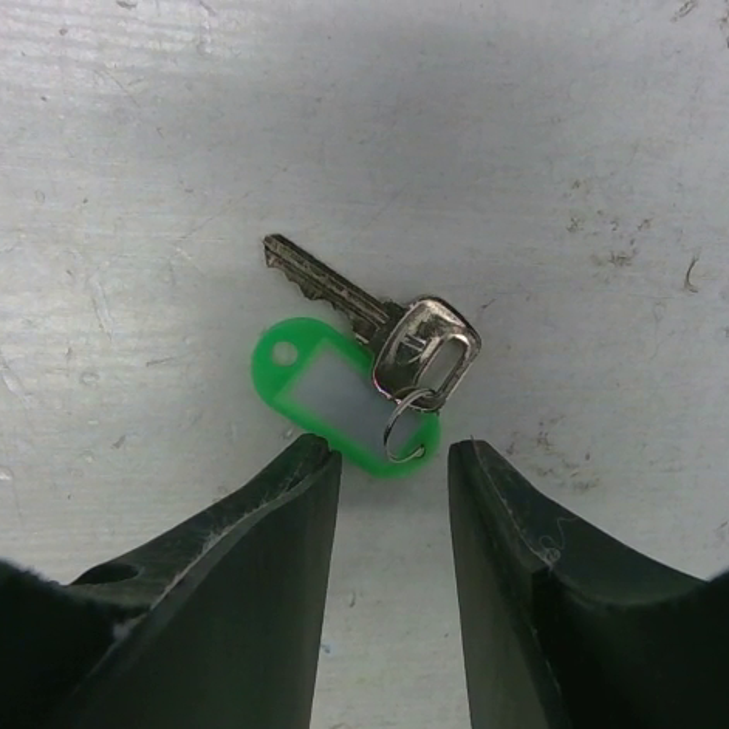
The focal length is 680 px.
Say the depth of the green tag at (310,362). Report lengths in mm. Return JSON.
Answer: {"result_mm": 150}
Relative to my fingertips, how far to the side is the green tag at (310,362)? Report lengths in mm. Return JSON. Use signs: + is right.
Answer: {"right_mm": -18}
